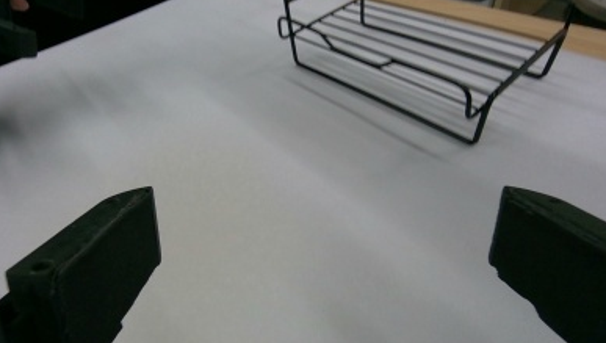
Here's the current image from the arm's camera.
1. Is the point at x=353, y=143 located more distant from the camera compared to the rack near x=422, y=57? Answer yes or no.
No.
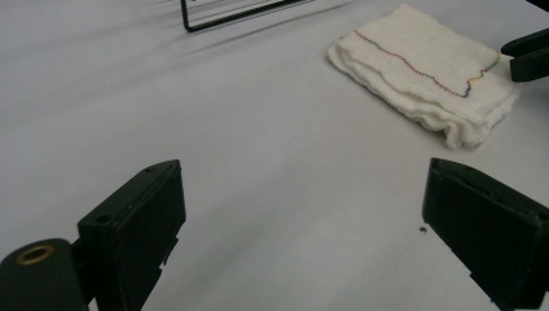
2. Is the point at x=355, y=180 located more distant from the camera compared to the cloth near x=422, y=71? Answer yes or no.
No.
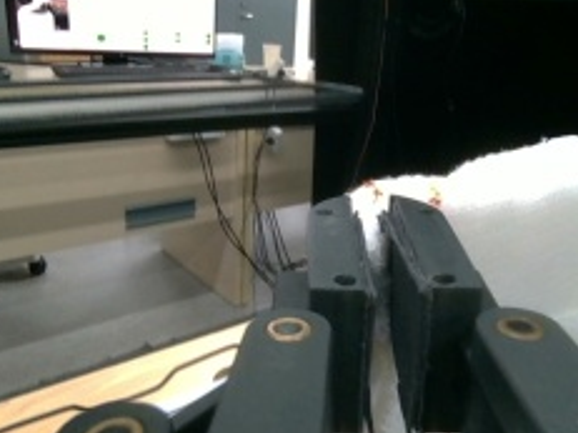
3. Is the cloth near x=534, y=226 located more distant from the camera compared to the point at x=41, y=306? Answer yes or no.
No.
